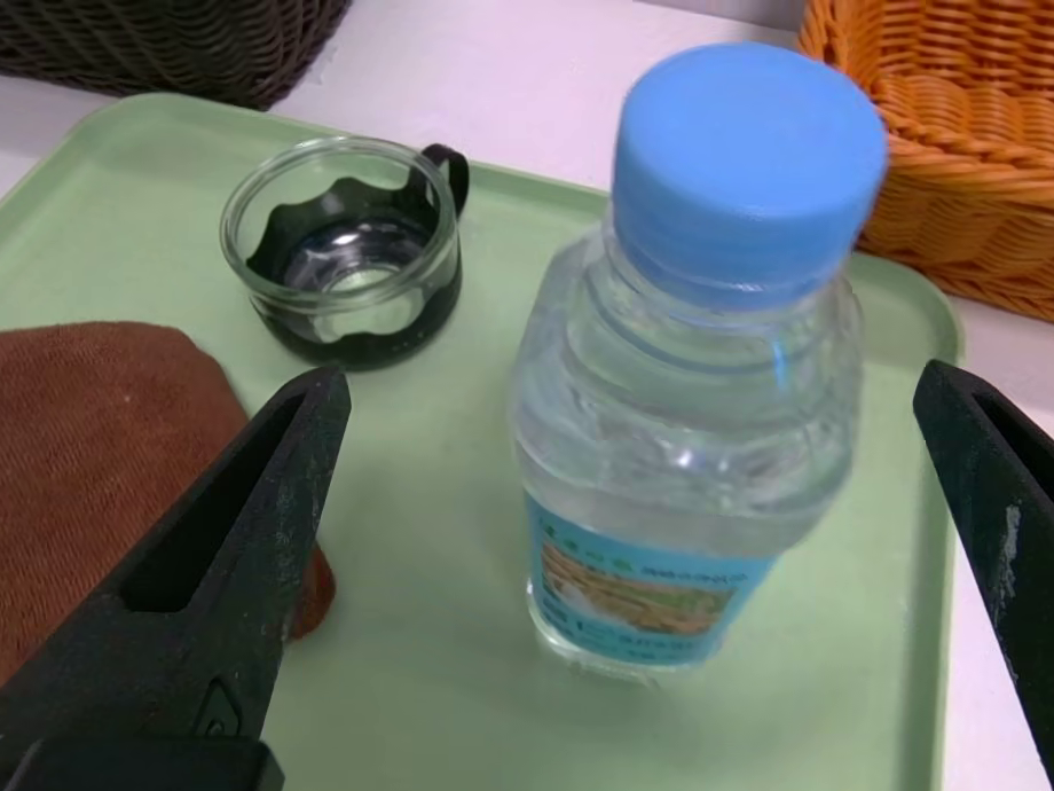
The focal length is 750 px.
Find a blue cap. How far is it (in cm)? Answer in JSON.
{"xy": [749, 145], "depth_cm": 8.5}
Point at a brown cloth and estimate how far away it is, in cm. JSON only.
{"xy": [68, 422], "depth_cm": 19.4}
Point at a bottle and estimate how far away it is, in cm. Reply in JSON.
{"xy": [683, 402], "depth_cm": 11.0}
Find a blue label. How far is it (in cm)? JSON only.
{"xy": [643, 603], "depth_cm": 15.6}
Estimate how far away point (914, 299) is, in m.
0.29
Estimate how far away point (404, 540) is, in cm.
24.2
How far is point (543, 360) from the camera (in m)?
0.12
